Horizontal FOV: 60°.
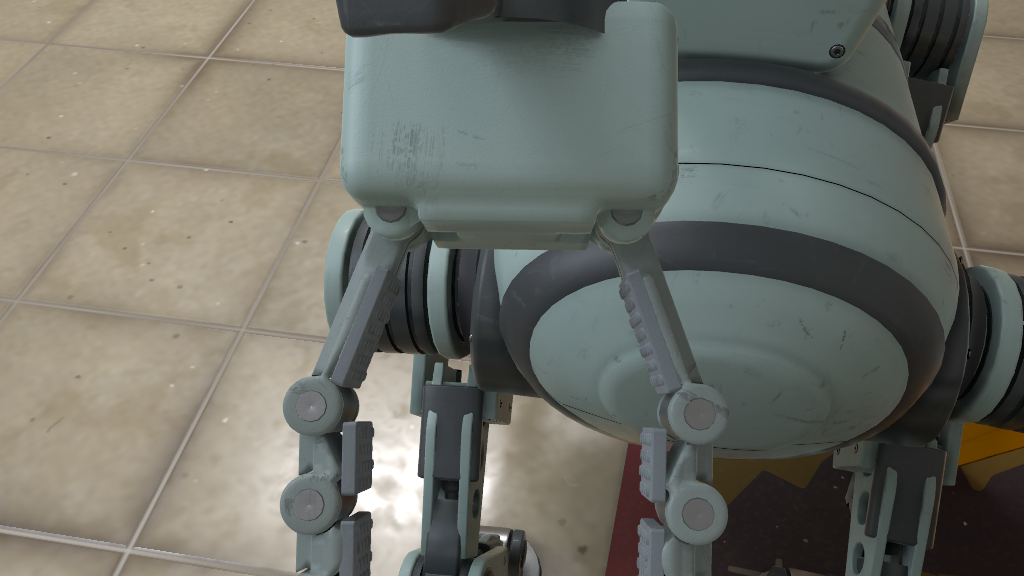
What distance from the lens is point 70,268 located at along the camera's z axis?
116.6 cm

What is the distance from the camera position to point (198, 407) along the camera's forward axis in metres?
1.004

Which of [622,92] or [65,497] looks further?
[65,497]

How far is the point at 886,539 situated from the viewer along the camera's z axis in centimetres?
61.8

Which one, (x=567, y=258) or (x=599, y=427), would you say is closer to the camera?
(x=567, y=258)

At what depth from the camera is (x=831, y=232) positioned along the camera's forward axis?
0.417 m

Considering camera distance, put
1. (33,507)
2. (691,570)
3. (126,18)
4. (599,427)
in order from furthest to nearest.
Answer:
(126,18) > (33,507) > (599,427) > (691,570)

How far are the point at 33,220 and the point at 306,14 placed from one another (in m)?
0.654

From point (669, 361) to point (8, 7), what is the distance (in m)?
1.839

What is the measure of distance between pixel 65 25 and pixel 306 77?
1.650 feet

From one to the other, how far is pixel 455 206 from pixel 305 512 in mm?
83

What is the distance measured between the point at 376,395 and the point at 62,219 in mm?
563

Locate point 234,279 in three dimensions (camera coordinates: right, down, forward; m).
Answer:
(-0.359, -0.011, 1.151)

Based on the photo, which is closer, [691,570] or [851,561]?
[691,570]

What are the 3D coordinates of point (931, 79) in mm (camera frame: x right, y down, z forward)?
(360, -179, 763)

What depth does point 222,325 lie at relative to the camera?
1.094 m

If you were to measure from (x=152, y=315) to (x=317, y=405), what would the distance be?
97.0 centimetres

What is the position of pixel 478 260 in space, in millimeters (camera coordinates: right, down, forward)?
(-19, -15, 500)

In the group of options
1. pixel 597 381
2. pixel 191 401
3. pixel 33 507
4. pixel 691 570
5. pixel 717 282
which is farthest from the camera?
pixel 191 401

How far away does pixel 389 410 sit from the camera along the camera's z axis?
39.38 inches

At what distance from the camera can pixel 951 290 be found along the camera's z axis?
44.9cm

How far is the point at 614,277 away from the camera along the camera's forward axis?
1.398 ft

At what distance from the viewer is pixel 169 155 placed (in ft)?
4.402
